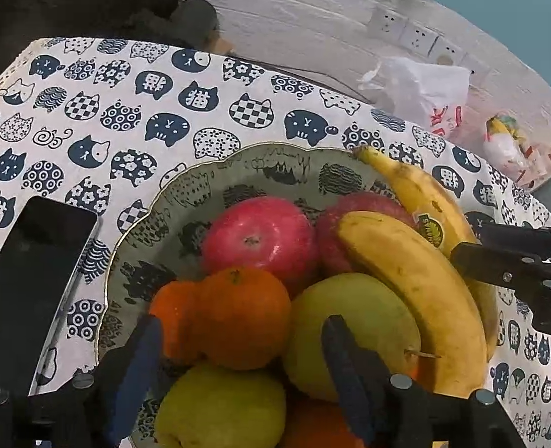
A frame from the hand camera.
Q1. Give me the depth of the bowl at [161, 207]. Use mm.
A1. Around 189 millimeters.

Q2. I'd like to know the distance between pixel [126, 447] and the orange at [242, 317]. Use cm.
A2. I get 12.2 centimeters.

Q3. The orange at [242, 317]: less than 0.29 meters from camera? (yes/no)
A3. Yes

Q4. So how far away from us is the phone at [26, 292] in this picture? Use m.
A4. Approximately 0.163 meters.

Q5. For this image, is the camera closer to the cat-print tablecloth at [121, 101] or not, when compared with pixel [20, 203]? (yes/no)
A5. No

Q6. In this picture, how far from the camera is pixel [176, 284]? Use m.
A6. It's 0.161 meters away.

